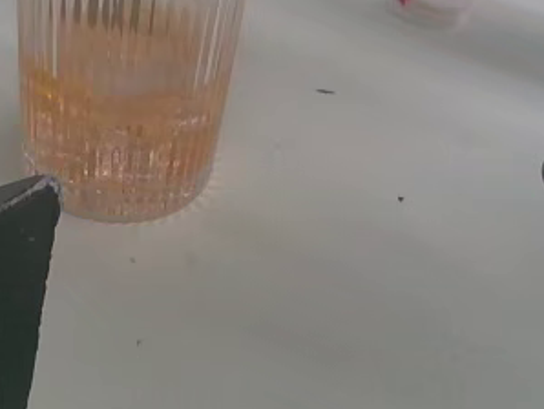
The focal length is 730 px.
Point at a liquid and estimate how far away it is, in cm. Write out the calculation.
Location: (119, 123)
Edge pixels: (25, 118), (218, 128)
Size in the image = sqrt((218 - 25)**2 + (128 - 118)**2) = 193 px
Actual size ~ 6.1 cm
Depth = focal length * actual size / size in the image = 730 * 6.1 / 193 = 23.1 cm
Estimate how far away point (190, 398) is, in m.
0.190
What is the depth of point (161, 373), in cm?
19.5
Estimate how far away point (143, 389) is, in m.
0.190
